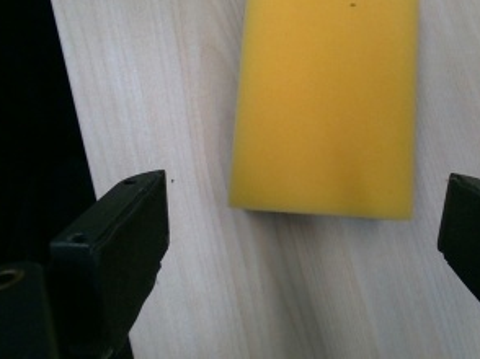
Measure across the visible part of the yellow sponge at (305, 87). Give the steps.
True span ≈ 6.8 cm
Opposite edges: (240, 84), (416, 94)
Span in the image = √((416 - 240)² + (94 - 84)²) = 176 px
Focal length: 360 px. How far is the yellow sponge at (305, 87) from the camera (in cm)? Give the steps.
Distance from the camera = focal length × true span / span in the image = 360 × 6.8 / 176 = 13.9 cm
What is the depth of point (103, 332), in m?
0.07
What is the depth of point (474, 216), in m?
0.08
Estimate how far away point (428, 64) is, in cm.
17.3
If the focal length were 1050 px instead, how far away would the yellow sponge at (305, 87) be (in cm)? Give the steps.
Distance from the camera = focal length × true span / span in the image = 1050 × 6.8 / 176 = 40.6 cm
